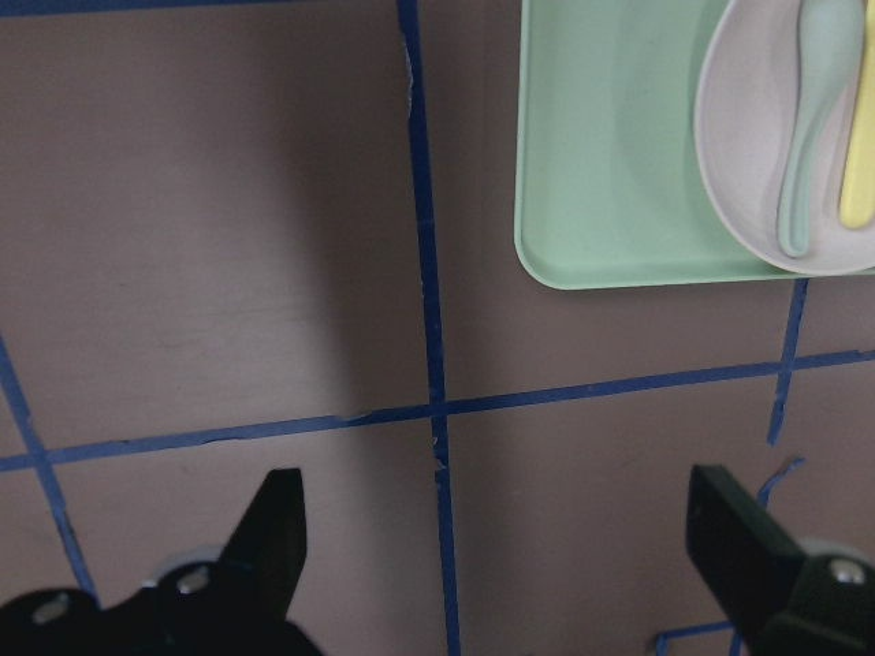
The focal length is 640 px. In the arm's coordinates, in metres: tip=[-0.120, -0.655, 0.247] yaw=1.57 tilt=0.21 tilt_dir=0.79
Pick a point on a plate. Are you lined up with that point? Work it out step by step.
Plate: at (748, 82)
Spot straight below the gripper: (418, 261)
Gap right in the picture ≈ 0.185 m
Gap up in the picture ≈ 0.091 m
Picture right, in the arm's axes = (cos(yaw), sin(yaw)) = (cos(1.57), sin(1.57)) = (0.001, 1.000)
Picture up, in the arm's axes = (-sin(yaw), cos(yaw)) = (-1.000, 0.001)
Move = gap right * picture right + gap up * picture up = 0.185 * (0.001, 1.000) + 0.091 * (-1.000, 0.001) = (-0.091, 0.185) m
New position = tip + move = (-0.120, -0.655) + (-0.091, 0.185) = (-0.211, -0.470) m
Distance to move = sqrt((-0.091)^2 + 0.185^2) = 0.206 m
Lined up (within 0.02 m)? 0.206 >= 0.02, so no
